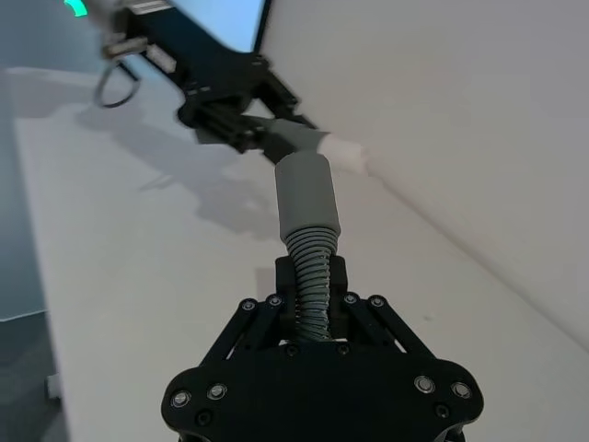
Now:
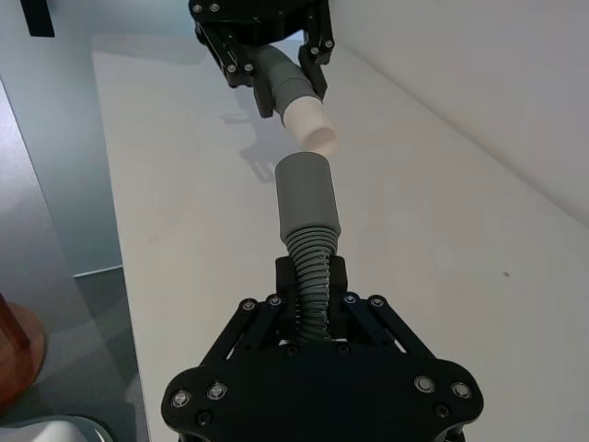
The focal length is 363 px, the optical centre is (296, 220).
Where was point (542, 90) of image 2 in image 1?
[418, 145]
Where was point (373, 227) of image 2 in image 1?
hidden
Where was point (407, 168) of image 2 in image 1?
hidden
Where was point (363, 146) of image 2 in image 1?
[270, 193]
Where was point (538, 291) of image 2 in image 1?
[430, 324]
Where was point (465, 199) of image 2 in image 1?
[364, 242]
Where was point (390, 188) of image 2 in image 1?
hidden
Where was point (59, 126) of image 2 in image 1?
out of view
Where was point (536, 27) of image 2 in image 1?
[410, 93]
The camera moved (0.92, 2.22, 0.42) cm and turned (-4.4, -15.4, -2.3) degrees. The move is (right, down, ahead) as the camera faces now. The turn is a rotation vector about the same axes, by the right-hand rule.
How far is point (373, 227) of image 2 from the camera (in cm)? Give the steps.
Match in image 1: hidden, so can't triangulate
Estimated depth ≈ 34.9 cm
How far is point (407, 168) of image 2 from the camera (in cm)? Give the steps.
Match in image 1: hidden, so can't triangulate
Estimated depth ≈ 42.7 cm
